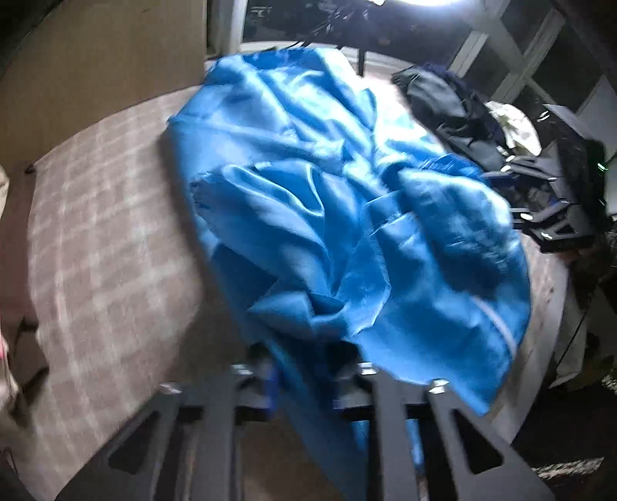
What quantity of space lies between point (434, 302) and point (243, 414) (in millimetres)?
137

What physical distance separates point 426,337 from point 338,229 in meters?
0.096

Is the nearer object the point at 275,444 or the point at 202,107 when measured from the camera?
the point at 275,444

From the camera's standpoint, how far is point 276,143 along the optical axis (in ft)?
0.608

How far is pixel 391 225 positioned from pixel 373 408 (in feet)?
0.419

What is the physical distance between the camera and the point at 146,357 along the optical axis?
130 millimetres

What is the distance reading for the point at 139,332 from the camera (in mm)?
137

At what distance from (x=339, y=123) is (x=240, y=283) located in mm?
207

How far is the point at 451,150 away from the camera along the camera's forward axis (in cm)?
31.6

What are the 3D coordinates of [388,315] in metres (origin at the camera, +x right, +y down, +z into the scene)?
(0.055, 0.037, 0.148)

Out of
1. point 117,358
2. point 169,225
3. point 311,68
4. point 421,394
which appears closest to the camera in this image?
point 421,394

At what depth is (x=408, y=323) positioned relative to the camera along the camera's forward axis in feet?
0.477

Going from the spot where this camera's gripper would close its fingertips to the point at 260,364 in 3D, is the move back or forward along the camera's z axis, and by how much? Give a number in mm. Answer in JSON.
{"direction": "back", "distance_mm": 44}

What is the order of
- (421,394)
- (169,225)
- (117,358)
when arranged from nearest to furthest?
(421,394) < (117,358) < (169,225)

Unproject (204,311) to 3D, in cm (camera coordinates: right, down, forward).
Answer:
(-7.2, 3.7, 15.6)

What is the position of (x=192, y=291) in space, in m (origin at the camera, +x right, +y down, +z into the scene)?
(-0.083, 0.024, 0.163)

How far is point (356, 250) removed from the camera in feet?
0.494

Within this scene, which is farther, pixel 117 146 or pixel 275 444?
pixel 117 146

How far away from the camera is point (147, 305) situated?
147 mm

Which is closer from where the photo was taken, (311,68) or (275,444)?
(275,444)

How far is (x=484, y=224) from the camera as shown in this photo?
14.6 centimetres

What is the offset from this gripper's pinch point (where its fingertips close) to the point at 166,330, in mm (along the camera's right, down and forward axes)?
(-98, 15, 13)

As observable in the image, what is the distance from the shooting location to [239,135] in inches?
7.40

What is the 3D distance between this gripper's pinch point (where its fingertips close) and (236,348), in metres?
0.055

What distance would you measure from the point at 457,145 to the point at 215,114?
1.202 ft

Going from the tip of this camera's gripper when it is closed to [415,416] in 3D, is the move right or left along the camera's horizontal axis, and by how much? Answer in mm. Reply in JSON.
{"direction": "right", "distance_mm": 39}

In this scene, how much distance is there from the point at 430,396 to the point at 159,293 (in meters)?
0.180
